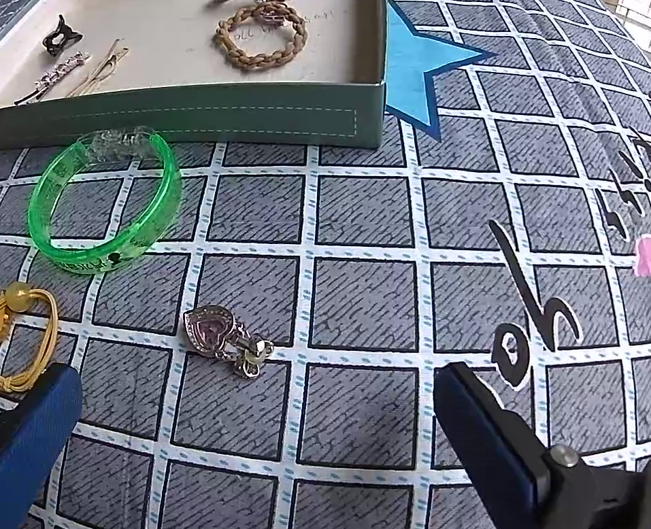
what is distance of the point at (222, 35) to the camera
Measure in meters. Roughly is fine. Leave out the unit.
0.21

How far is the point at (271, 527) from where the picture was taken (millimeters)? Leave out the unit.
114

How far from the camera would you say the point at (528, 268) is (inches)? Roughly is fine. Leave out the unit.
6

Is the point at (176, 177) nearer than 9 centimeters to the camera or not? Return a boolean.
False

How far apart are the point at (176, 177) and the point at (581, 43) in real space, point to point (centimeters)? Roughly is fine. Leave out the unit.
28

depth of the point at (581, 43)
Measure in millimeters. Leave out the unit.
220

